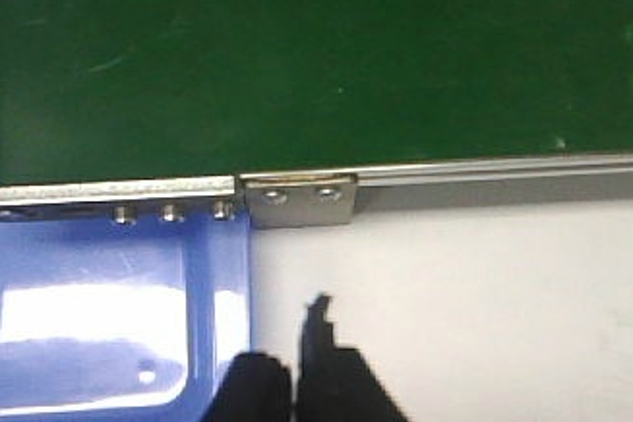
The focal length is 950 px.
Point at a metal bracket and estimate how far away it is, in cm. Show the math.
Pixel: (277, 198)
Edges: (246, 201), (353, 201)
Size in pixels = 353 − 246 = 107 px
Real size ≈ 3.2 cm
Distance = focal length × real size ÷ size in pixels = 950 × 3.2 ÷ 107 = 28.4 cm
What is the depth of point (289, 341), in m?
0.323
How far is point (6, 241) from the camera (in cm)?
33.1
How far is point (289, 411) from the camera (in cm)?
11.3
